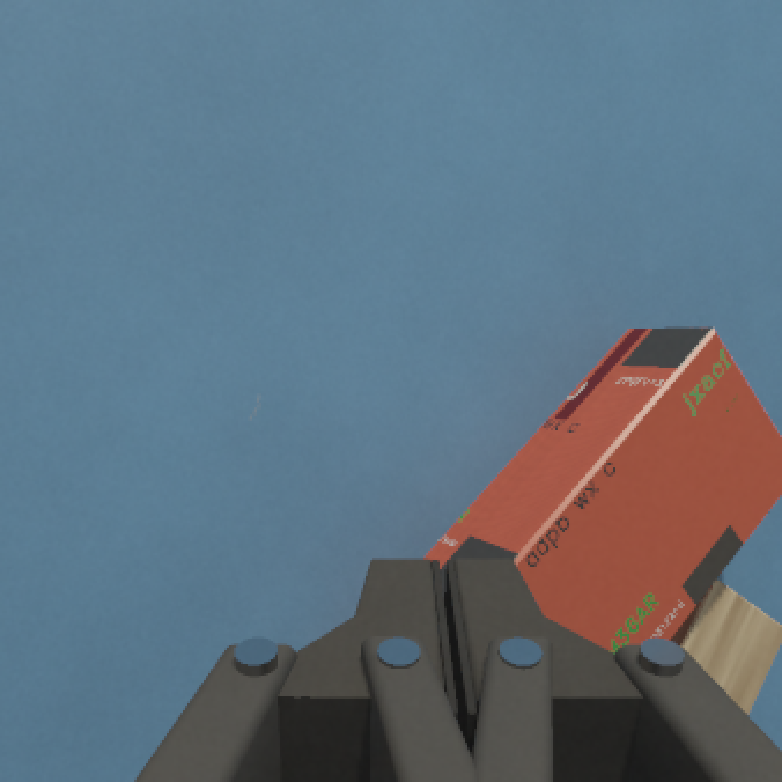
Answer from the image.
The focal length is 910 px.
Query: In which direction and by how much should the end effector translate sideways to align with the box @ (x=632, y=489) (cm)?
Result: Right by 4.1 centimetres
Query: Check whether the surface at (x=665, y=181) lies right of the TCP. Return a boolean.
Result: True
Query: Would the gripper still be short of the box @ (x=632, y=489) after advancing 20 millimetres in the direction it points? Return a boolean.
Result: True
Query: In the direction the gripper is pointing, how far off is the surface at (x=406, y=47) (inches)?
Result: 3.5 inches
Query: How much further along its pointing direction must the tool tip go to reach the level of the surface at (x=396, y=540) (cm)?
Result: 5.5 centimetres
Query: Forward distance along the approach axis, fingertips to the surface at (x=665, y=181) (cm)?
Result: 10.8 centimetres
